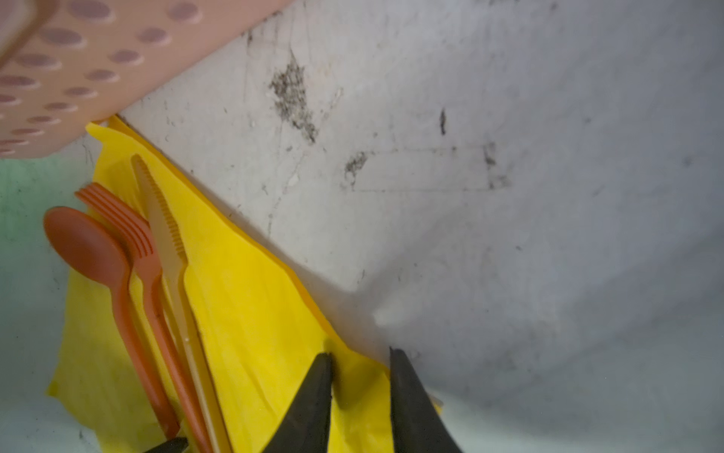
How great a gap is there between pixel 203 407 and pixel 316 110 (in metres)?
0.14

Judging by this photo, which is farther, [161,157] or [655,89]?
[161,157]

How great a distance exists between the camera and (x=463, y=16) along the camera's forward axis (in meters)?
0.07

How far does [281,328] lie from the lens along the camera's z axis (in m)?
0.11

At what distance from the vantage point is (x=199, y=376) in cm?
12.4

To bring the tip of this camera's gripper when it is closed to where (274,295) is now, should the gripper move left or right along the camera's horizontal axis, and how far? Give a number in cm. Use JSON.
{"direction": "left", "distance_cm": 3.3}

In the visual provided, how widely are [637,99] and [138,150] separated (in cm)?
17.9

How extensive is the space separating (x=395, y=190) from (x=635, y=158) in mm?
63

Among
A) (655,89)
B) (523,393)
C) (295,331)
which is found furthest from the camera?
(295,331)

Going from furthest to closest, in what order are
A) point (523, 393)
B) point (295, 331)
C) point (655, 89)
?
point (295, 331) → point (523, 393) → point (655, 89)

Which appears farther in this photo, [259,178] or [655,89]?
[259,178]

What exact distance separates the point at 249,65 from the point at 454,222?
9.2 centimetres

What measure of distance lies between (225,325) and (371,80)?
0.377 feet

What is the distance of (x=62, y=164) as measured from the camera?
0.14 m

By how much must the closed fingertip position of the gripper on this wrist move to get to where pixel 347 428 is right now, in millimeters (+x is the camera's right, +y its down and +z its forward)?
(-3, 25, 3)

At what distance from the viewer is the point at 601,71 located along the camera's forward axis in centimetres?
6.5

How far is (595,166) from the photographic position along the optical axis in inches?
2.67

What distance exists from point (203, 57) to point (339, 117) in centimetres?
6.1

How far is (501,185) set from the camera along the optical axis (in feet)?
0.25

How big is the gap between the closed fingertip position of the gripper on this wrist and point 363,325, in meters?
0.01

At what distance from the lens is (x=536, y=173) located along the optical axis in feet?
0.24

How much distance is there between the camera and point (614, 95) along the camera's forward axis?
0.212 feet

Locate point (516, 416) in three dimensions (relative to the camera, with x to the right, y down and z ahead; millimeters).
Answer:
(53, 62, 85)

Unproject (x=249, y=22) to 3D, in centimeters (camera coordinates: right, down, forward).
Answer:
(-3.8, -6.4, 8.8)

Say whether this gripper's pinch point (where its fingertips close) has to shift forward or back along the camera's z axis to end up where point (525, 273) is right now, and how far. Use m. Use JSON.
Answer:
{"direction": "back", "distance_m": 0.017}

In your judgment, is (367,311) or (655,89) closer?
(655,89)

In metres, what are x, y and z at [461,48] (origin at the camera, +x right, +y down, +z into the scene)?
(0.030, -0.046, 0.074)
